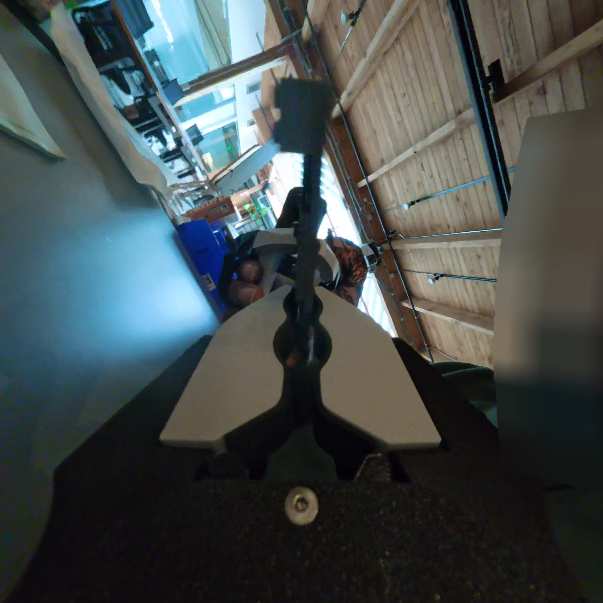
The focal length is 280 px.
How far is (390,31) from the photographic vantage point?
3223 mm

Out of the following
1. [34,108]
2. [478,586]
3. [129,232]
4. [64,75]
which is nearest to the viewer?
[478,586]

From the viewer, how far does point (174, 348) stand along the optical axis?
0.31 m

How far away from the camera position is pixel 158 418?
67 millimetres

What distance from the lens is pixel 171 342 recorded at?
0.31 metres

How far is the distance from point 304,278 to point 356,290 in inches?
31.52

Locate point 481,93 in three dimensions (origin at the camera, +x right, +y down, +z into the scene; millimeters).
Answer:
(1401, -1603, 2233)

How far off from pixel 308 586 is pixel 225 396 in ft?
0.14

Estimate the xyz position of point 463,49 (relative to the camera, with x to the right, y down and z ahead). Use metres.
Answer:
(1.232, -1.902, 2.204)

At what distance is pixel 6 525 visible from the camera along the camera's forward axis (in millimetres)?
99

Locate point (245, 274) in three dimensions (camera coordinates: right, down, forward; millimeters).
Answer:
(-41, -19, 211)

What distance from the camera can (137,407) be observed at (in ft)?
0.23

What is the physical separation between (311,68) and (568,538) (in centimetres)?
612.1

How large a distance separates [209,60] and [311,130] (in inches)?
266.01

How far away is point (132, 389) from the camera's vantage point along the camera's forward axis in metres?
0.20

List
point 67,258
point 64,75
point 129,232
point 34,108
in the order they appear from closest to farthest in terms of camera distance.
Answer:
1. point 67,258
2. point 34,108
3. point 129,232
4. point 64,75

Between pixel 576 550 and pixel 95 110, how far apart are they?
0.67 meters

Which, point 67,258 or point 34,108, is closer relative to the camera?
point 67,258

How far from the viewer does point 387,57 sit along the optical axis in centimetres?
362.6

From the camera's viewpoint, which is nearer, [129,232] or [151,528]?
[151,528]

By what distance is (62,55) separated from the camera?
39.6 centimetres

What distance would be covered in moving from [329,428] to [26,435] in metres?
0.14

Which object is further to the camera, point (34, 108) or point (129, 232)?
point (129, 232)
